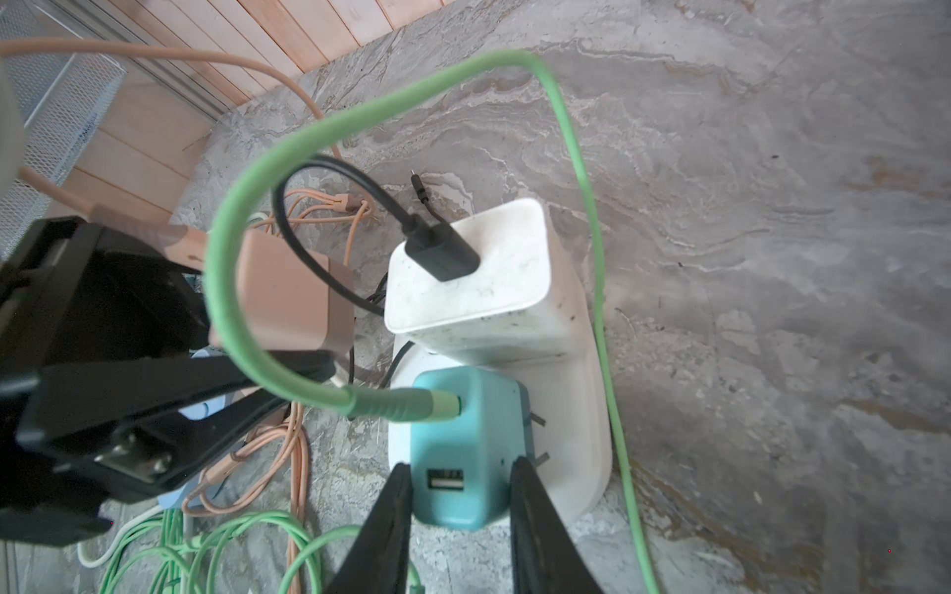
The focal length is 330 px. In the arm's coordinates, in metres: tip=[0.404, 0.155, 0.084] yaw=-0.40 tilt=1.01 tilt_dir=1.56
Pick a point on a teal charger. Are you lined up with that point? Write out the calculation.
Teal charger: pixel (467, 450)
Where the gripper would land if lowered straight down: (448, 480)
Gap right in the image ≈ 0.010 m
Gap up in the image ≈ 0.007 m
Image right, in the arm's axes = (cos(yaw), sin(yaw)) = (cos(-0.40), sin(-0.40)) = (0.921, -0.389)
Image up, in the arm's axes = (-sin(yaw), cos(yaw)) = (0.389, 0.921)
Move = gap right · image right + gap up · image up = 0.010 · (0.921, -0.389) + 0.007 · (0.389, 0.921) = (0.012, 0.003) m
Goal = tip + move = (0.404, 0.155) + (0.012, 0.003) = (0.416, 0.158) m
Distance to move = √(0.012² + 0.003²) = 0.012 m
Lined up (within 0.02 m)? 0.012 < 0.02, so yes
